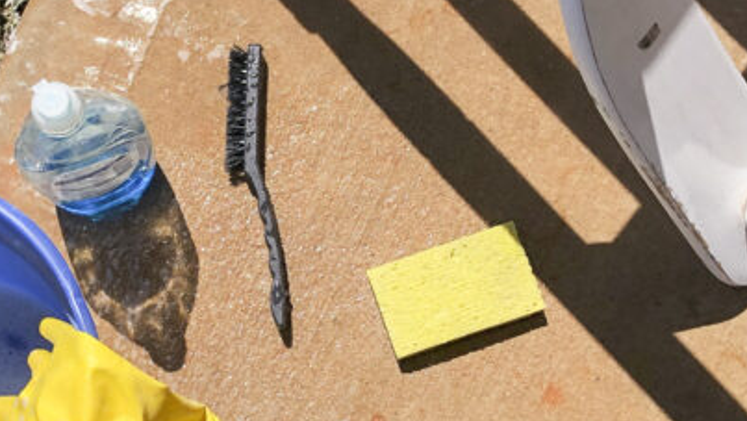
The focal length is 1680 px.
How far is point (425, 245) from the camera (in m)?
1.153
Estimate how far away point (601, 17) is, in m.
0.877
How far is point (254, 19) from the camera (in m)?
1.191
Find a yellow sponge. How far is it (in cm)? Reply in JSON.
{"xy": [455, 290], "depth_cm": 113.9}
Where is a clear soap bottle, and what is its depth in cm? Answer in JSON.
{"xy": [84, 147], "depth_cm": 114.0}
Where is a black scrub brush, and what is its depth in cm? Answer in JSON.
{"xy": [253, 162], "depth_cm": 116.0}
